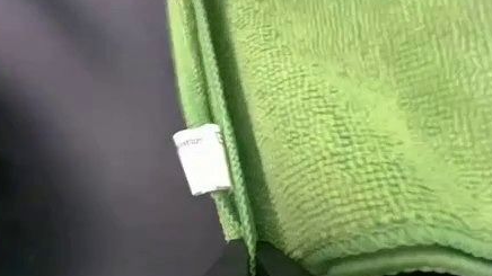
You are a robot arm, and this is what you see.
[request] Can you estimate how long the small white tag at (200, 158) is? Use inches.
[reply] 0.8 inches
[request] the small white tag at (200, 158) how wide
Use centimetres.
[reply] 1.4 centimetres
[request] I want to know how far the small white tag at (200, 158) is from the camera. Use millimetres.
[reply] 115 millimetres
